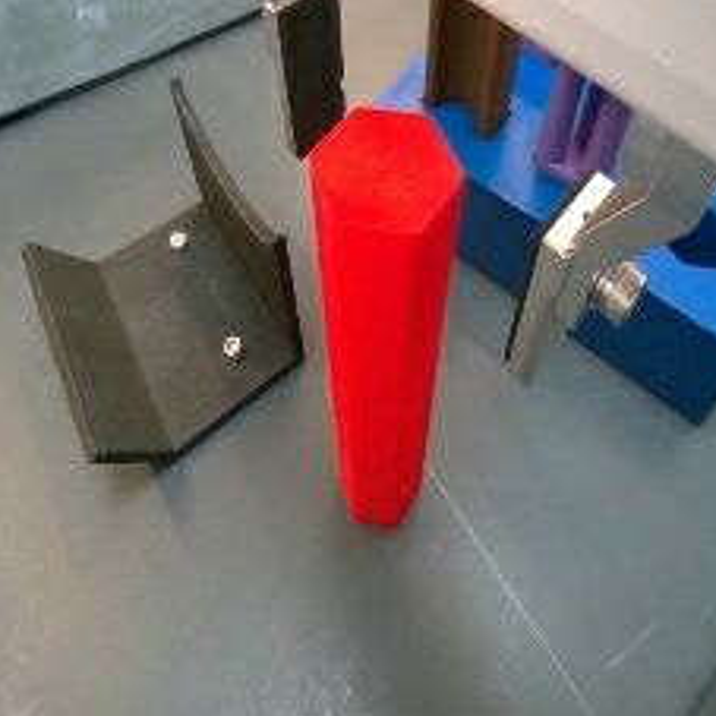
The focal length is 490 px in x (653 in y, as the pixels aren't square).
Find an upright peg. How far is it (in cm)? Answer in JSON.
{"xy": [380, 313], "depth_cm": 13.8}
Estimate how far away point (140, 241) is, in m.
0.311
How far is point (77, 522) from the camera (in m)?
0.236
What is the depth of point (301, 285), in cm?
30.6
